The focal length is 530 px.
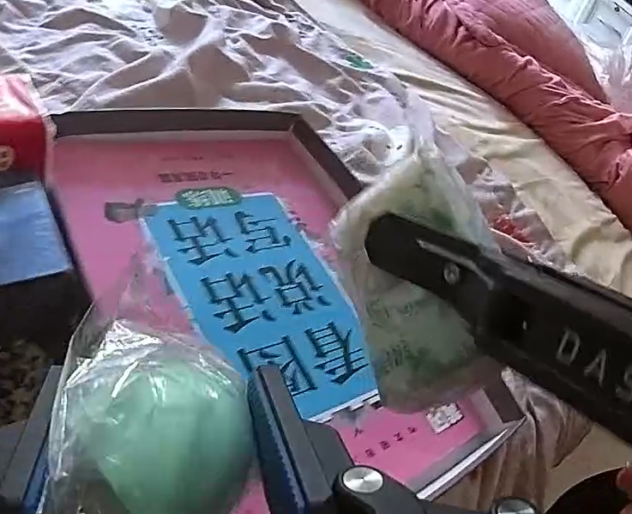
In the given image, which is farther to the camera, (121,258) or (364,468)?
(121,258)

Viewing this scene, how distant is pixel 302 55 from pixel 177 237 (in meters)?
0.358

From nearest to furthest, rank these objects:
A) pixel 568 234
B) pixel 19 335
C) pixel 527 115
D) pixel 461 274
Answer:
pixel 461 274 → pixel 19 335 → pixel 568 234 → pixel 527 115

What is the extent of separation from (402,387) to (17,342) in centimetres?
16.6

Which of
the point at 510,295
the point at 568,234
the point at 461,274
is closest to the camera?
the point at 510,295

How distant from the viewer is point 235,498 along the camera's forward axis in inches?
3.72

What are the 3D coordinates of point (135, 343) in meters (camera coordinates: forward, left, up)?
(0.101, 0.036, -0.018)

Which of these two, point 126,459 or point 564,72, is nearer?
point 126,459

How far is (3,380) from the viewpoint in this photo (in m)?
0.198

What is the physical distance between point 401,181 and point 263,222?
203 millimetres

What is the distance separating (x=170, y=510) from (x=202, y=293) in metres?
0.219

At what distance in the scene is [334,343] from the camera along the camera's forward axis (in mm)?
319

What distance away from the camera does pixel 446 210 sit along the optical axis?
0.162 m

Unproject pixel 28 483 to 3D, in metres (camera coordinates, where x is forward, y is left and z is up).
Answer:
(0.068, 0.043, -0.036)

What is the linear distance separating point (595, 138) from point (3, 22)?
849 mm

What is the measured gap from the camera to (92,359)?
96mm

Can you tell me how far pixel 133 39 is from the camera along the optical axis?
1.574 ft

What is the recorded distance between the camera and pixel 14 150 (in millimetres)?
223

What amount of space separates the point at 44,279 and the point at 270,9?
0.610 meters

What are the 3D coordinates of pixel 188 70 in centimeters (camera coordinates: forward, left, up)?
(42.7, 10.5, 16.2)

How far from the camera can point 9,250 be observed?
7.63 inches

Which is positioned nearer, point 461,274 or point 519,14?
point 461,274

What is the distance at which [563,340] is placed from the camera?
0.300 ft
